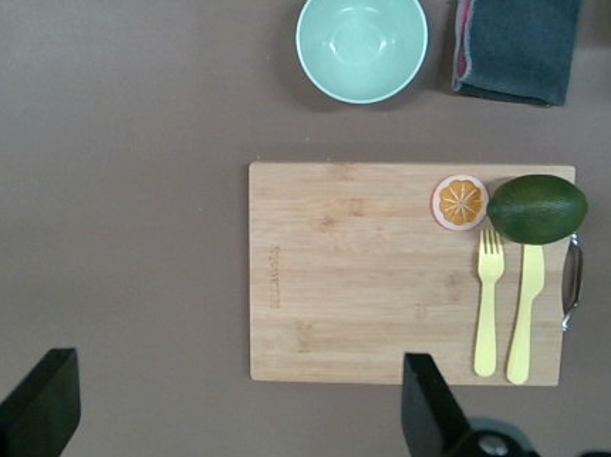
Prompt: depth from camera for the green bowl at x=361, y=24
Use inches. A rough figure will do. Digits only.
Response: 21

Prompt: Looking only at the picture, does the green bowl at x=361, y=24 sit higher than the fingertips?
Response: yes

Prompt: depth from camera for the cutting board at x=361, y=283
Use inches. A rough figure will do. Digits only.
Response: 23

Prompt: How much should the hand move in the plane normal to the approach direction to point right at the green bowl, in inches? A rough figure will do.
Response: right 4, up 6

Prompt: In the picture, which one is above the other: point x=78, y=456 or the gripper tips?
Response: the gripper tips

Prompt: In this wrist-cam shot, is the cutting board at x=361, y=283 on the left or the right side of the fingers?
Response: right

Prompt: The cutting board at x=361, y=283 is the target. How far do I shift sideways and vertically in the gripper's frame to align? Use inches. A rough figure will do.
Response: right 4, down 4

